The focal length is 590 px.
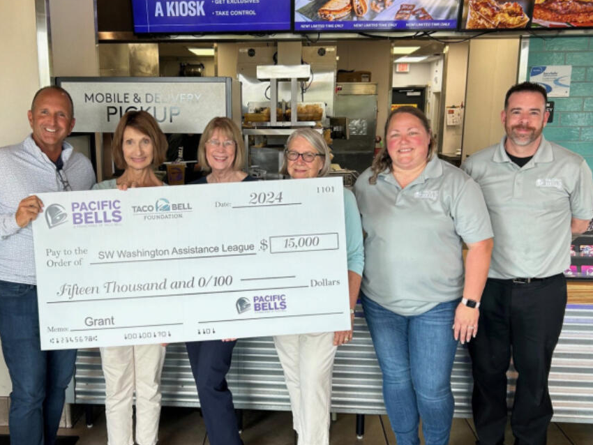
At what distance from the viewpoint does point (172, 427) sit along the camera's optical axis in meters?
3.15

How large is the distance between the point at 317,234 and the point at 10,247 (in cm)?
122

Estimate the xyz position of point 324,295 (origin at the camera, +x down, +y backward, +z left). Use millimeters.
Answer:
(292, -2390, -111)

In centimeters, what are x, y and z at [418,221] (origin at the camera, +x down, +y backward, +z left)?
(0, -241, -48)

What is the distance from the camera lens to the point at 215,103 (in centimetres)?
304

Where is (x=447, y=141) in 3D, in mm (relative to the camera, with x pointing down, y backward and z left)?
(-1289, -9787, -2404)

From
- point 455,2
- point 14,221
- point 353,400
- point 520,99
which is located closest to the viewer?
point 14,221

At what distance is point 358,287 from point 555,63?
293cm

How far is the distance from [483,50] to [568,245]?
12.9 feet

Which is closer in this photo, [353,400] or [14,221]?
[14,221]

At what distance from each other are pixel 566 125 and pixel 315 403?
312 centimetres

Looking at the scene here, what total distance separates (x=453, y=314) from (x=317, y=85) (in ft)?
15.2

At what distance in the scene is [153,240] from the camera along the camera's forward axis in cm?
231

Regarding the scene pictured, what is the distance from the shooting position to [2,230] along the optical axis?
2195 mm

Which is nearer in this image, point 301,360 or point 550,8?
point 301,360

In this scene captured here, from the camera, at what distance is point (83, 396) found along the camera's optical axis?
304cm

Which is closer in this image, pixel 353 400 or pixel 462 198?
pixel 462 198

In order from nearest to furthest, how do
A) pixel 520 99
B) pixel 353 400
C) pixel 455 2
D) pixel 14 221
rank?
pixel 14 221 < pixel 520 99 < pixel 353 400 < pixel 455 2

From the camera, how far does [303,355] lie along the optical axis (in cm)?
256

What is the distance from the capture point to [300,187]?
2.35 meters

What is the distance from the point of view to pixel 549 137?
14.9 feet

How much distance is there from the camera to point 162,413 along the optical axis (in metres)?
3.31

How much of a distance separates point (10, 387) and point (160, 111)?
170cm
